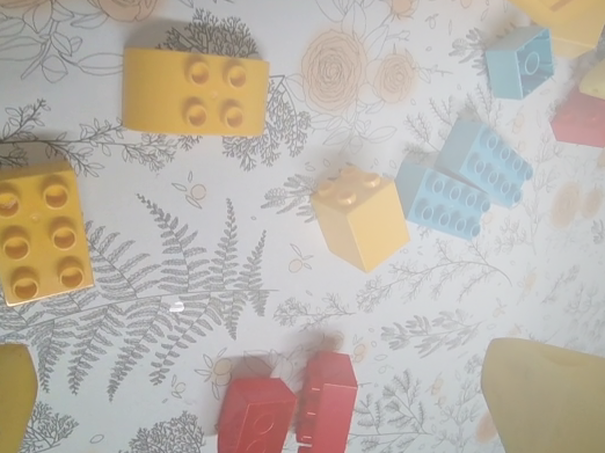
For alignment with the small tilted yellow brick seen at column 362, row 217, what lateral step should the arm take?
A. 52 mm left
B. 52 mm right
B
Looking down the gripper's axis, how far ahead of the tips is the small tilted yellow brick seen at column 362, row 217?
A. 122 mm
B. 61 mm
A
